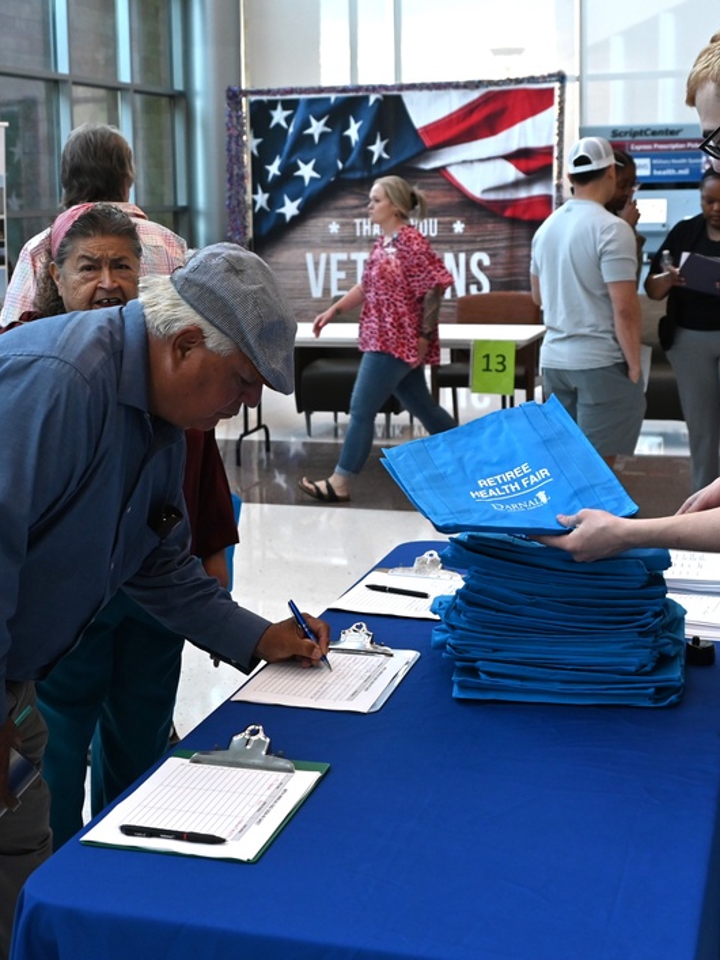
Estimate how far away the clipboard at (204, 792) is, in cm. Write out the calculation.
Edges: (82, 841), (327, 764)
Physical size across the view ≈ 28.3 cm
Apparent size = sqrt((327 - 82)^2 + (841 - 764)^2) = 257 px
Focal length ≈ 1260 px
Distance = focal length * physical size / apparent size = 1260 * 28.3 / 257 = 138.7 cm
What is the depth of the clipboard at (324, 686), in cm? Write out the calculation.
Edges: (231, 699), (418, 654)
Physical size across the view ≈ 26.9 cm
Apparent size = sqrt((418 - 231)^2 + (699 - 654)^2) = 192 px
Distance = focal length * physical size / apparent size = 1260 * 26.9 / 192 = 176.5 cm
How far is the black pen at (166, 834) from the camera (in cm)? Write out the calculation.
Edges: (119, 829), (226, 840)
Physical size across the view ≈ 11.2 cm
Apparent size = sqrt((226 - 119)^2 + (840 - 829)^2) = 108 px
Distance = focal length * physical size / apparent size = 1260 * 11.2 / 108 = 130.7 cm
